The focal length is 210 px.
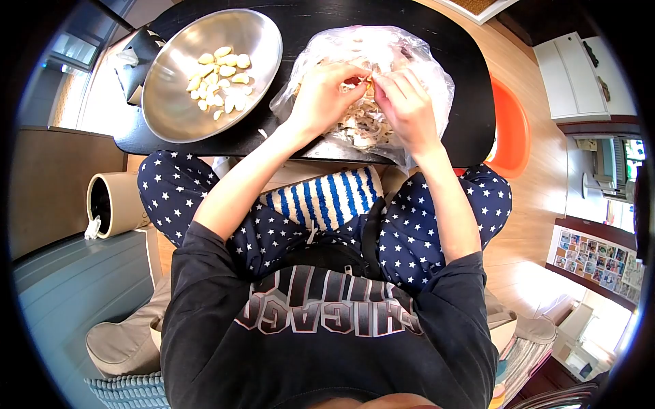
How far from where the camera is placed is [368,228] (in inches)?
18.23

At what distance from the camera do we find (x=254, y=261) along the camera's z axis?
0.367m

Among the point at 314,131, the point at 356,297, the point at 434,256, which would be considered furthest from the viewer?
the point at 434,256

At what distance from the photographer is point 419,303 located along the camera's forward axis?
0.296 m

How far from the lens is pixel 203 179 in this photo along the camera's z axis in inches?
12.79

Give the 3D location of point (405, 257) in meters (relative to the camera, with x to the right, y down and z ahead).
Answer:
(0.149, 0.088, 0.388)

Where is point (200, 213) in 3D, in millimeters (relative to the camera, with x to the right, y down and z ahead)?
(-186, 2, 259)

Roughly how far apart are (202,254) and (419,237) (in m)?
0.359

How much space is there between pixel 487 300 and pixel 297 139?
3.585 feet

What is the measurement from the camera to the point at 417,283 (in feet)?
1.247

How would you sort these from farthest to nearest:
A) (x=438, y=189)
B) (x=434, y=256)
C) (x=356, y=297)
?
(x=434, y=256), (x=356, y=297), (x=438, y=189)

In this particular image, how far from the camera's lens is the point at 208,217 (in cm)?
25.3

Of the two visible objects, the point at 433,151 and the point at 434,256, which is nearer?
the point at 433,151

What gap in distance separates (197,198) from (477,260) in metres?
0.458

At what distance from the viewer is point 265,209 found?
0.399m

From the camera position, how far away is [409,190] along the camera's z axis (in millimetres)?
401

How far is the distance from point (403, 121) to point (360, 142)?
4.84 inches

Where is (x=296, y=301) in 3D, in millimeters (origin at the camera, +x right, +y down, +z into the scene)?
(-48, 127, 280)

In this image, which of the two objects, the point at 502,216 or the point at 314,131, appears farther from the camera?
the point at 502,216

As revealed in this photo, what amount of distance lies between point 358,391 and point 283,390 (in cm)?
7.3

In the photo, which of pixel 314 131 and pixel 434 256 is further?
pixel 434 256

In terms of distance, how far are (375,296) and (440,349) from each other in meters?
0.136

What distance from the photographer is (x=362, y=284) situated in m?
0.307
